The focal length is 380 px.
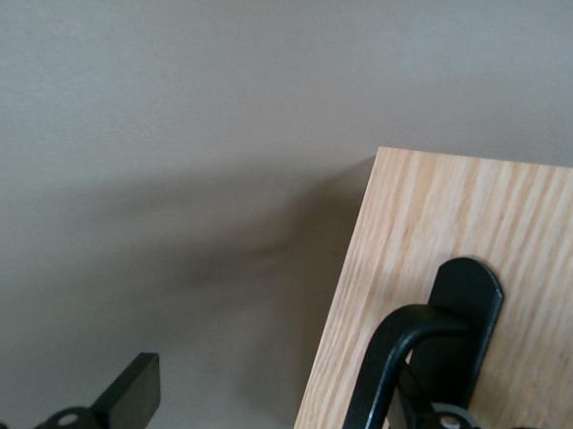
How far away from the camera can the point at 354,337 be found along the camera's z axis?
203 millimetres

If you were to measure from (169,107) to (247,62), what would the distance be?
0.260ft

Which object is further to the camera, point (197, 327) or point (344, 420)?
point (197, 327)

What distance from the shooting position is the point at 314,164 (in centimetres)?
38.3

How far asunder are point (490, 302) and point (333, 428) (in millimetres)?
114

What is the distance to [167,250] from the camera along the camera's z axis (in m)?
0.347

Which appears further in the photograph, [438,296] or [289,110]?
[289,110]

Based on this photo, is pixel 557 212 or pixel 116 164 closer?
pixel 557 212

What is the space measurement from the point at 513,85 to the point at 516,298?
42.9cm

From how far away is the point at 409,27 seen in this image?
389 mm

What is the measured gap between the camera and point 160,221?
13.34 inches

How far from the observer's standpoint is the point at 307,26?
0.350 metres

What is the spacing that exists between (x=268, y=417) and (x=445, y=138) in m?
0.384

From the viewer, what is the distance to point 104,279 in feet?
1.088

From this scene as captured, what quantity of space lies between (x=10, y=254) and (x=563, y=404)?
1.164ft

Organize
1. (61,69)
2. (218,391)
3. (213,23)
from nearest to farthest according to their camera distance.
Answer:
1. (61,69)
2. (213,23)
3. (218,391)

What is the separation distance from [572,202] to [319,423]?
166mm

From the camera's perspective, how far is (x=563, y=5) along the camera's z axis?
46.0cm

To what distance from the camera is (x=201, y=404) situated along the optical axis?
39.6cm

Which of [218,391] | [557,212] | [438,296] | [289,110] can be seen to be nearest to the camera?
[557,212]

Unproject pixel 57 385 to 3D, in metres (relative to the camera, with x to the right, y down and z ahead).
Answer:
(-0.201, 0.151, 0.335)

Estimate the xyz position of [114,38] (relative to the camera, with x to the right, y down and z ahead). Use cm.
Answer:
(-13.2, -13.5, 29.5)

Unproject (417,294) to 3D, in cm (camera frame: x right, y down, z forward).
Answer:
(6.0, 3.7, 17.2)
